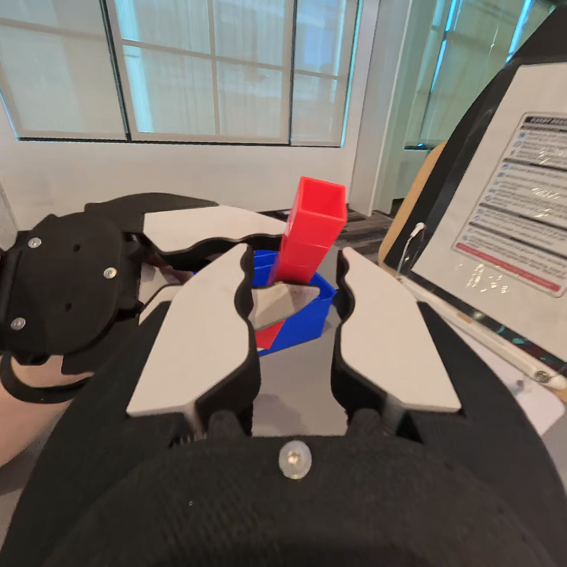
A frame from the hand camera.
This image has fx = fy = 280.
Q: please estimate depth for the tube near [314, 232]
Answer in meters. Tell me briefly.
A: Roughly 0.118 meters from the viewpoint.
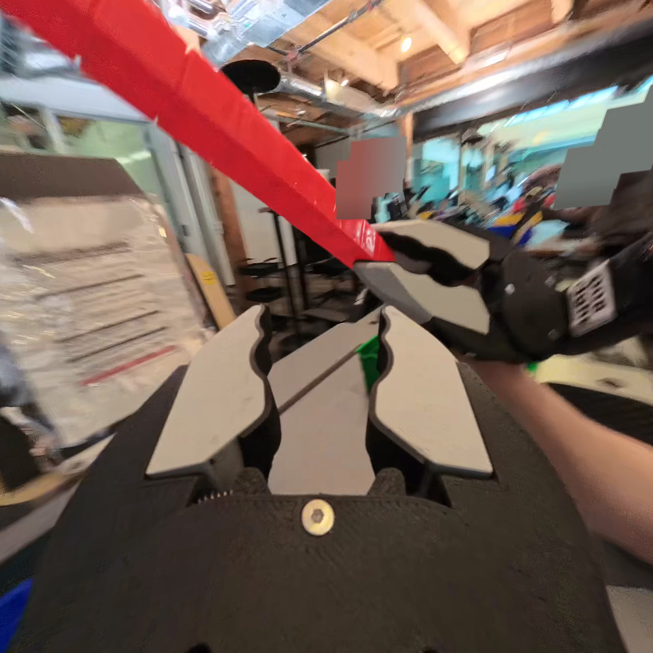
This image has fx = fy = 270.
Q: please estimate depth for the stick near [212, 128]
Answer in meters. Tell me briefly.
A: Roughly 0.093 meters from the viewpoint.
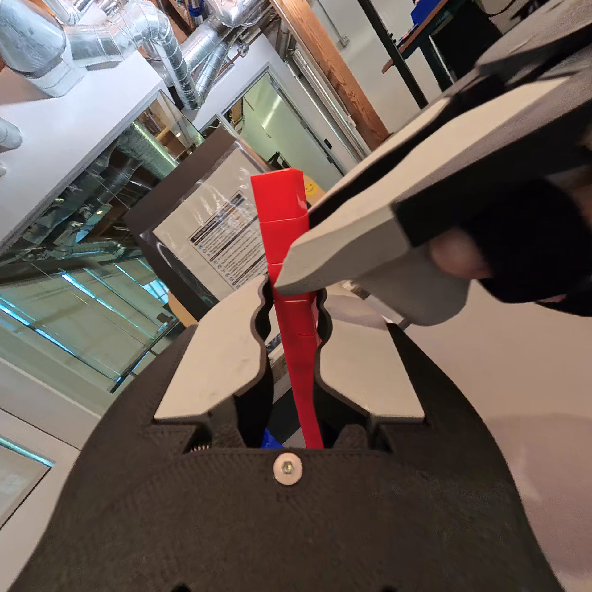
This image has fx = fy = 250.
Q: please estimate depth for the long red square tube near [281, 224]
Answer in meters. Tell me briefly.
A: Roughly 0.110 meters from the viewpoint.
